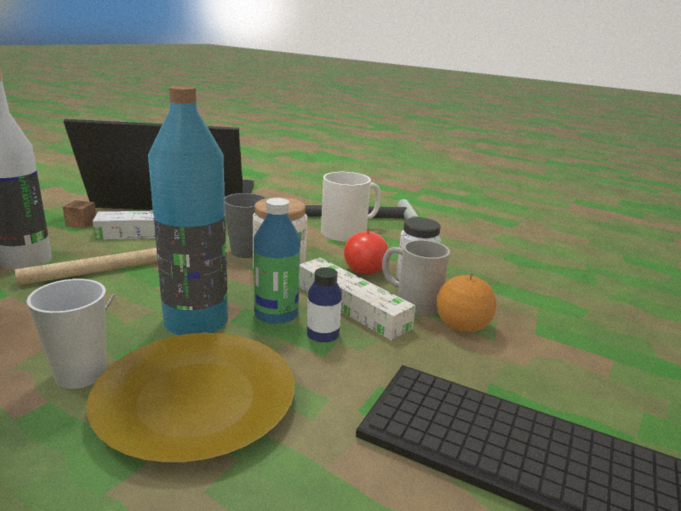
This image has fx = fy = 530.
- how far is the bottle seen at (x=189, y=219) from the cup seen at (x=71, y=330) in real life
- 17.7 centimeters.
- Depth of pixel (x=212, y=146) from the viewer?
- 63.5 centimeters.
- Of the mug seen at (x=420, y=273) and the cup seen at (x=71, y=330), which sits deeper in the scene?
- The mug.
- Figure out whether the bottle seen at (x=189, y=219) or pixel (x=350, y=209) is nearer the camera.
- The bottle seen at (x=189, y=219).
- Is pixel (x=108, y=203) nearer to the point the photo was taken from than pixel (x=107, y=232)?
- No.
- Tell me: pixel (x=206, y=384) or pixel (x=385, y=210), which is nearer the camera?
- Pixel (x=206, y=384).
